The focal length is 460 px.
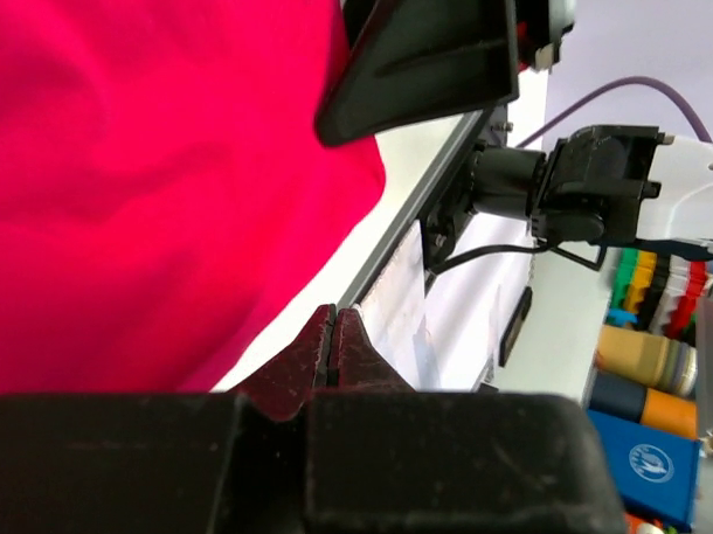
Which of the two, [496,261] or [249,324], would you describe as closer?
[249,324]

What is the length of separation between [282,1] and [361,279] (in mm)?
189

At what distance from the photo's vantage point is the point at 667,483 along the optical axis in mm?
1767

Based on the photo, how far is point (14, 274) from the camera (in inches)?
4.18

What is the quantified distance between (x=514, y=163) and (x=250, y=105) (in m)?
0.30

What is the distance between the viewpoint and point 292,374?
8.9cm

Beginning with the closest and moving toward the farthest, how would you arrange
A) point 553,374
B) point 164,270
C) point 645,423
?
point 164,270
point 645,423
point 553,374

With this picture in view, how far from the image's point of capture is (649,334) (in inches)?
97.98

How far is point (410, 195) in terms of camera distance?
0.34 m

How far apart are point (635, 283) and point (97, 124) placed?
3.00 meters

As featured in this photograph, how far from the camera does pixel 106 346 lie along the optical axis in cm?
13.3

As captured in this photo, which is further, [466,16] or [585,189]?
[585,189]

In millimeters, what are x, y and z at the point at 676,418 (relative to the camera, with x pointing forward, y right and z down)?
(2039, 1433, 681)

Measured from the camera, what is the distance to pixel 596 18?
0.55 m

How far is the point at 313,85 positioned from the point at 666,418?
2467 mm

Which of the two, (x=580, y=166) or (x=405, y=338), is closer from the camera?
(x=580, y=166)

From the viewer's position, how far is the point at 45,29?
9.4cm

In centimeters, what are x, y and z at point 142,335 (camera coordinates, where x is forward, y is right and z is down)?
(14.2, -6.7, 2.1)

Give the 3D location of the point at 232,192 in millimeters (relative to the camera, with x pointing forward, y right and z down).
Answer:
(156, -42, -25)

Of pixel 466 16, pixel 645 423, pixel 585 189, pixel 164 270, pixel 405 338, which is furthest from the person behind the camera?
pixel 645 423

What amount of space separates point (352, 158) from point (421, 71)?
0.154 ft

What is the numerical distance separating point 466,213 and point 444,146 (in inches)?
3.16

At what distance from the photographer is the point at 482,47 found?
17.8cm
